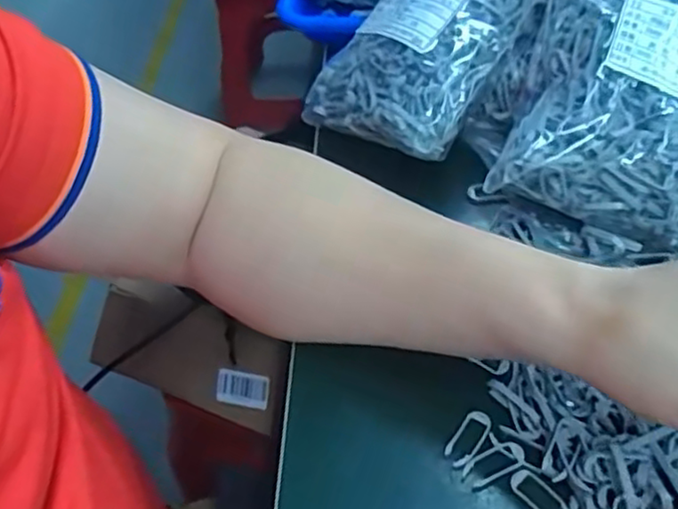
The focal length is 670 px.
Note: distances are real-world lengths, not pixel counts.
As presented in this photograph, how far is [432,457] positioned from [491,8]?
266mm

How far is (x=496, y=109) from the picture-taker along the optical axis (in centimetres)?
43.4

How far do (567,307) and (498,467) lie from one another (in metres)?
0.10

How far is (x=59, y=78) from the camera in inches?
11.40

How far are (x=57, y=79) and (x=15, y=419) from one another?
14.3 centimetres

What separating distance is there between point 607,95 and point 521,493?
20.4 centimetres

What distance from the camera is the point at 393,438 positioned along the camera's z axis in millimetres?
335

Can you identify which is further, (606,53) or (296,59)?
(296,59)

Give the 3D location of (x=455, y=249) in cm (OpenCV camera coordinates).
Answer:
(5.3, -0.2, 30.6)

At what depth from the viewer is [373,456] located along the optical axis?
331mm

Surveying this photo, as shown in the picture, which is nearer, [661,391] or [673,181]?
[661,391]

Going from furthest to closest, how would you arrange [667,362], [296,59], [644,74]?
[296,59]
[644,74]
[667,362]

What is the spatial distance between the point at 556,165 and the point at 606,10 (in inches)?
3.47

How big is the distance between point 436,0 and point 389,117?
7.8 cm

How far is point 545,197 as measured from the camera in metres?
0.37

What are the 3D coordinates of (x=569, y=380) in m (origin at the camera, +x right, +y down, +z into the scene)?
(0.113, 0.062, 0.328)

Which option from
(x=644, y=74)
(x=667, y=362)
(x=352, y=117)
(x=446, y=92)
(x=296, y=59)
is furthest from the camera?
(x=296, y=59)

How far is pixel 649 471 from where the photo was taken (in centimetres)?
29.7

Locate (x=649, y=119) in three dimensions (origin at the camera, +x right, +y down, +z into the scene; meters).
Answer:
(0.162, -0.070, 0.348)

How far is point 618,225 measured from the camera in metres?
0.38

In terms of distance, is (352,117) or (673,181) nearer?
(673,181)

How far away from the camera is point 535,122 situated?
1.195 feet

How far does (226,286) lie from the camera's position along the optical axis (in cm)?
35.1
